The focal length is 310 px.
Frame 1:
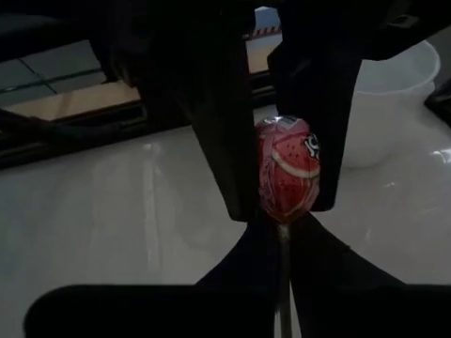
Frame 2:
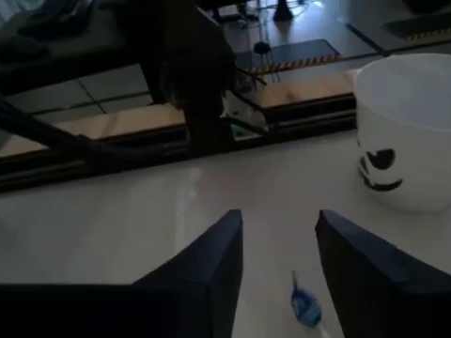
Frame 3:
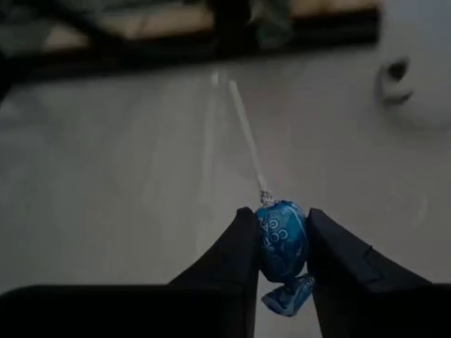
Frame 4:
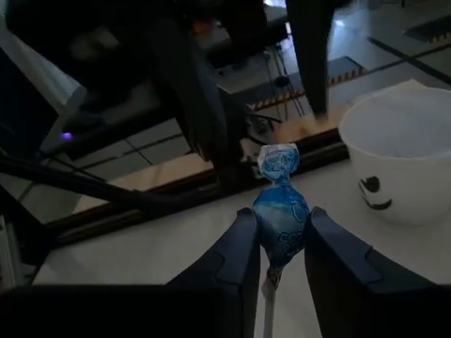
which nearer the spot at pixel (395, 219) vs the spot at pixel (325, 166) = The spot at pixel (395, 219)
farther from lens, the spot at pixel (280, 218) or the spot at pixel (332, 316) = The spot at pixel (280, 218)
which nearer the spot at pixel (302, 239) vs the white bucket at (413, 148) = The spot at pixel (302, 239)
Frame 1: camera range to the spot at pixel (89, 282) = 12.3 in
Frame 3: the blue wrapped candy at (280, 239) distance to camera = 3.5 in
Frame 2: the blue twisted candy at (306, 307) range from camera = 9.6 in
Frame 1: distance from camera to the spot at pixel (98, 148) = 17.9 in
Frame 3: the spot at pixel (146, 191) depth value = 13.5 in
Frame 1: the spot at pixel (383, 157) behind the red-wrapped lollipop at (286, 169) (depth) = 10.1 in
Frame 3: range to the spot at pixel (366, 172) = 11.9 in
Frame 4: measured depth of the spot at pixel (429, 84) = 79.3 in
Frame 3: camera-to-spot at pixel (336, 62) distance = 16.0 in
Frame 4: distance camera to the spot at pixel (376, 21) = 129.2 in
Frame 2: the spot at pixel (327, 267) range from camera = 3.6 in
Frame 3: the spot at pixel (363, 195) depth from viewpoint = 11.3 in
